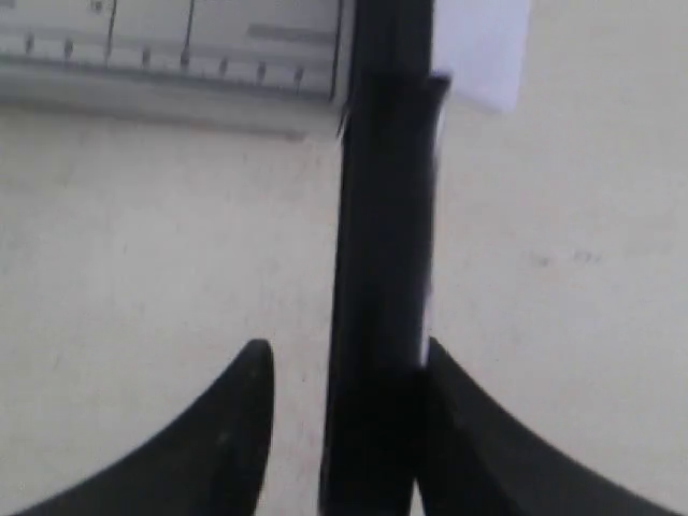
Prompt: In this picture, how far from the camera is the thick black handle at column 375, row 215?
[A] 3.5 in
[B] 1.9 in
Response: [A] 3.5 in

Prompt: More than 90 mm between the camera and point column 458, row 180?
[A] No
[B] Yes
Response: [B] Yes

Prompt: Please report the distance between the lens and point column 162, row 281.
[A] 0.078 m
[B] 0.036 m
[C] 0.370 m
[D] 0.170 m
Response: [D] 0.170 m

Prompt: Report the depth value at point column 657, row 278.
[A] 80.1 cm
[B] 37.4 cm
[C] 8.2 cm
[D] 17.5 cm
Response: [D] 17.5 cm

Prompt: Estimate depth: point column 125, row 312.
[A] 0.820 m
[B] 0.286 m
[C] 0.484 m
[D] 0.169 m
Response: [D] 0.169 m

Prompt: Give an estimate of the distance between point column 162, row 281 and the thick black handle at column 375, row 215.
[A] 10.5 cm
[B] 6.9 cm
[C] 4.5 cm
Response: [A] 10.5 cm

